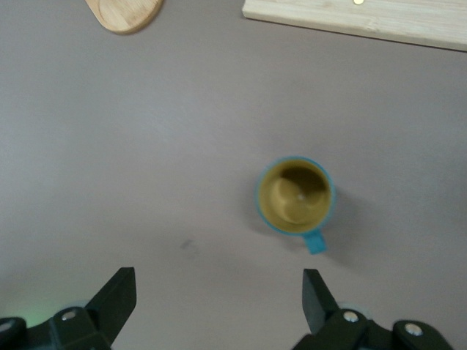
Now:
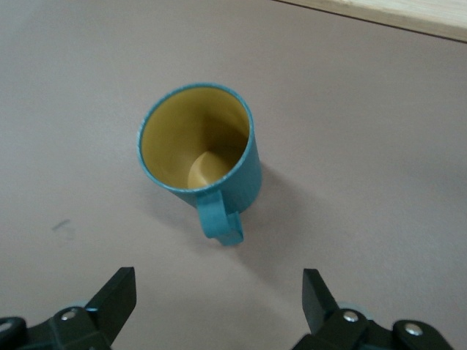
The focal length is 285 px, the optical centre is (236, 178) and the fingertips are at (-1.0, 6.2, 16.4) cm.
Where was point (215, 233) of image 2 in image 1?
[317, 253]
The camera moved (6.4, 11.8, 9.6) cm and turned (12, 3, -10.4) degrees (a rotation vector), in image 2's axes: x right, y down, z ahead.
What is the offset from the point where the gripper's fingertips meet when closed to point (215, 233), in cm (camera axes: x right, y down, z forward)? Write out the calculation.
Match in image 1: (317, 253)
Lens distortion: small
Corrected for the turn = (317, 253) rotated by (-12, -3, 10.4) degrees = (286, 333)
Parallax in y = 333 - 233 = 100 px
Pixels from centre = 333 - 178 = 155 px
Depth = (focal length * move down - pixels from centre * move ahead) / parallax = (285 * 11.8 - 155 * 9.6) / 100 = (3363 - 1488) / 100 = 1875 / 100 = 18.8 cm
Right of the camera = (x - centre x) * depth / focal length = (215 - 236) * 18.8 / 285 = -1.4 cm
Down from the camera = (y - centre y) * depth / focal length = (233 - 178) * 18.8 / 285 = 3.6 cm
Offset = (right, down, depth) - fingertips = (-1.4, 3.6, 18.8) - (-1.0, 6.2, 16.4) = (-0.4, -2.6, 2.4) cm
Between the fingers? no
